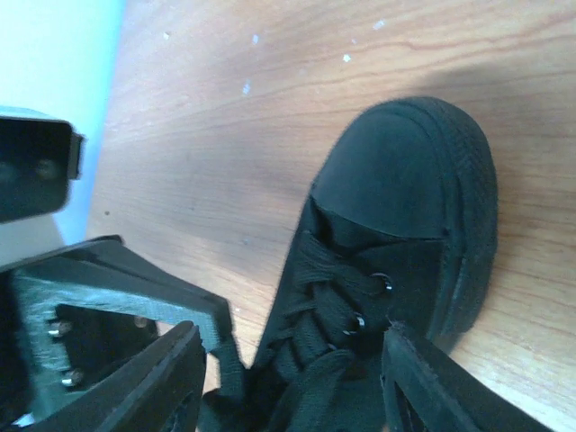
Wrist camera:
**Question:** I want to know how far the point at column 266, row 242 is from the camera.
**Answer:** Roughly 23.9 cm.

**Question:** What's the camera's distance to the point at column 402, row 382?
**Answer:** The depth is 6.1 cm.

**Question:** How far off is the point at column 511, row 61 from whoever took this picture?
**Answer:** About 14.0 cm from the camera.

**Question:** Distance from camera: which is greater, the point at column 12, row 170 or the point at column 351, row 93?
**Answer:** The farther one is the point at column 351, row 93.

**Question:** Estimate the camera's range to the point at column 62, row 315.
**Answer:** I'd say 13.7 cm.

